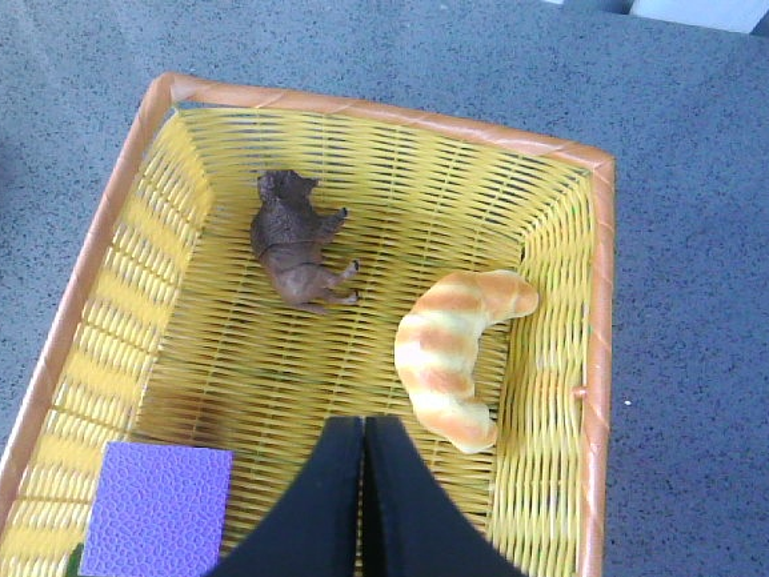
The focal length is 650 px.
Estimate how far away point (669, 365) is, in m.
0.424
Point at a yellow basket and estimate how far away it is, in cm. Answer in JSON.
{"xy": [175, 345], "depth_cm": 40.1}
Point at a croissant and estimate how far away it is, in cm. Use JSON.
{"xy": [436, 349], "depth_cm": 37.0}
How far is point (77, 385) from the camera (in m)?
0.344
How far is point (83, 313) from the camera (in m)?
0.346
